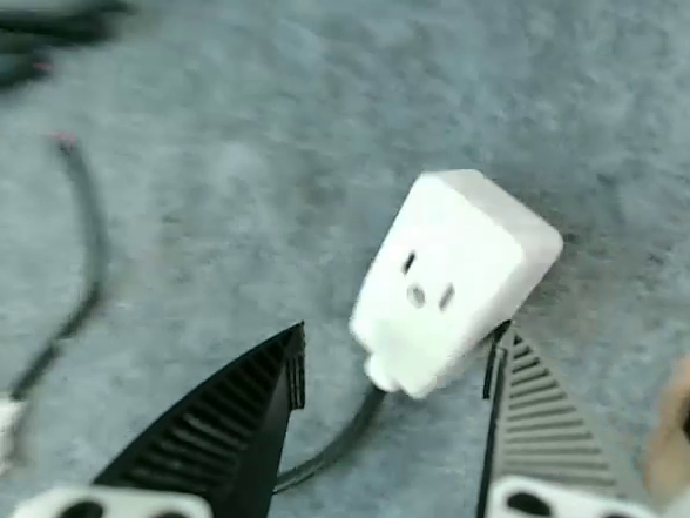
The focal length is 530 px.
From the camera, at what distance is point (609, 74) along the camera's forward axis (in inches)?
4.53

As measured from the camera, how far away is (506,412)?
94 millimetres

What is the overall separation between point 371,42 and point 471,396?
0.095 metres

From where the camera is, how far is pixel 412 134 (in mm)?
129

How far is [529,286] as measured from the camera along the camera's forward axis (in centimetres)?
11.2

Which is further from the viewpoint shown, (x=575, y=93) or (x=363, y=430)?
(x=363, y=430)

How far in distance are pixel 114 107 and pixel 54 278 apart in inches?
2.45

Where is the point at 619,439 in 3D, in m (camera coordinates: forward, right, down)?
(0.139, 0.071, 0.047)

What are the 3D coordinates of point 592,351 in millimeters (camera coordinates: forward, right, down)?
(134, 62, 23)

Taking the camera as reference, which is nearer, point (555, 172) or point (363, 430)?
point (555, 172)

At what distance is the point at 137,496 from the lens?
0.074m

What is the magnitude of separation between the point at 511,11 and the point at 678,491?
0.128m

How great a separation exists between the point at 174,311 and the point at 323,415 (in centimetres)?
5.6

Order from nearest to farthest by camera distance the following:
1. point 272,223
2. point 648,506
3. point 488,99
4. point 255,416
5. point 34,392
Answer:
point 648,506 → point 255,416 → point 488,99 → point 272,223 → point 34,392

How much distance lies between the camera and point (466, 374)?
0.476 ft

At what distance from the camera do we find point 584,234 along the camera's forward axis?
126 mm

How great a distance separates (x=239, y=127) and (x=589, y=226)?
0.090 meters

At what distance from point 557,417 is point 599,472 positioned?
0.043 feet

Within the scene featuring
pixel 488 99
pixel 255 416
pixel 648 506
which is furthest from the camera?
pixel 488 99

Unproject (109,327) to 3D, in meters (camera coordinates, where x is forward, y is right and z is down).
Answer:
(0.172, -0.077, 0.022)

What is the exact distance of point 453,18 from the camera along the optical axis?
0.119m

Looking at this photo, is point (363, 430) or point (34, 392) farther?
point (34, 392)

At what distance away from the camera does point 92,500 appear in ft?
0.238
